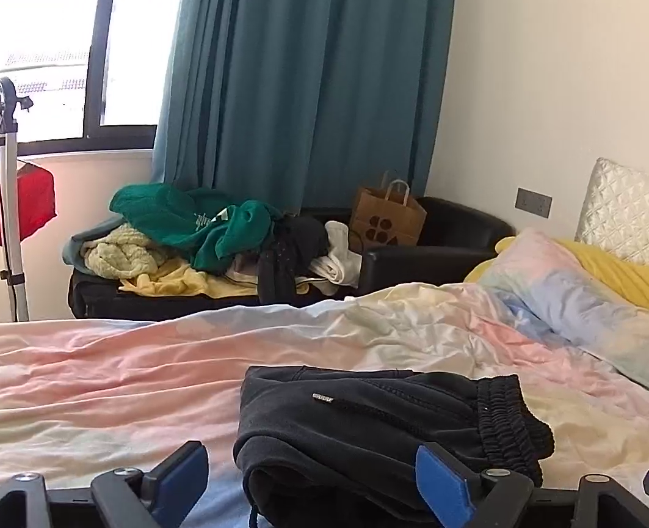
<question>camera distance: point (435, 229) less than point (536, 451)?
1) Yes
2) No</question>
<answer>2)</answer>
<question>which is deeper point (552, 119) or point (438, 170)
1) point (552, 119)
2) point (438, 170)</question>
<answer>2)</answer>
<question>Work out how far point (491, 192) is from the camera's viewpoint.
1) 5.09 metres
2) 1.91 metres
3) 8.31 metres
4) 3.12 metres</question>
<answer>2)</answer>
<question>For this image, is point (109, 117) less than 1 metre away from the camera?
1) No
2) Yes</question>
<answer>1)</answer>
<question>the camera and point (106, 176) more than 3 metres apart?
1) Yes
2) No</question>
<answer>2)</answer>
